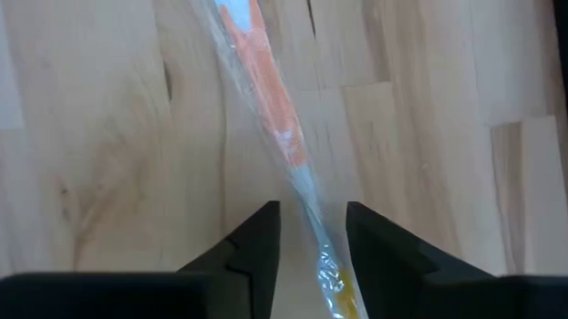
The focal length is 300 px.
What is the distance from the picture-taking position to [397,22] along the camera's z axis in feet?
0.403

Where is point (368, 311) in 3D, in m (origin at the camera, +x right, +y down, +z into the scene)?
(0.024, 0.044, 0.084)

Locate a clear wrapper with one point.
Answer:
(266,79)

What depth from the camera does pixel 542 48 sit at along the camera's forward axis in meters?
0.140

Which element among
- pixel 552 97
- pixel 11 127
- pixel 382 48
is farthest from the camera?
pixel 552 97

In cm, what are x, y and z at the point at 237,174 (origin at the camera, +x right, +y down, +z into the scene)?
(-1.7, 0.5, 10.6)

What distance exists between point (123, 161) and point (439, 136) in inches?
4.87

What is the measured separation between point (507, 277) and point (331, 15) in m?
0.106

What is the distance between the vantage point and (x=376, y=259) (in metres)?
0.078

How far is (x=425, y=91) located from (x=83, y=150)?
5.15 inches

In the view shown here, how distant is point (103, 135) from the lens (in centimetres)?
9.7

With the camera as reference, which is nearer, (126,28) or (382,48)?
(126,28)

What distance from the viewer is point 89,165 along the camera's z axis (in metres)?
0.096

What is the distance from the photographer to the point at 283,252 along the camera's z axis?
0.110 m

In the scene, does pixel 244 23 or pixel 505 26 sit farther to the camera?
pixel 505 26

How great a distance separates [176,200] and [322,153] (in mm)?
55

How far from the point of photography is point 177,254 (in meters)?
0.101

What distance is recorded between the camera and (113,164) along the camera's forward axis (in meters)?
0.097
